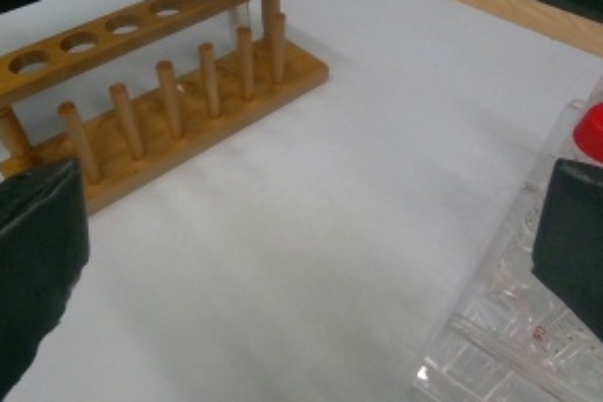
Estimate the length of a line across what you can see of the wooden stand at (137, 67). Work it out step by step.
Real size ≈ 10.3 cm
Edge pixels: (116, 13), (175, 164)
Size in pixels = √((175 − 116)² + (164 − 13)²) = 162 px
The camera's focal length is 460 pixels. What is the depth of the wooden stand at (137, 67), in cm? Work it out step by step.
Distance = focal length × real size ÷ size in pixels = 460 × 10.3 ÷ 162 = 29.2 cm
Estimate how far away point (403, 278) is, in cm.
25.0
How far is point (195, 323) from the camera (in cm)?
23.6
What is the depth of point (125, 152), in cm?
30.2
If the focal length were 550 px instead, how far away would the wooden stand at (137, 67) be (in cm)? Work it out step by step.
Distance = focal length × real size ÷ size in pixels = 550 × 10.3 ÷ 162 = 35.0 cm
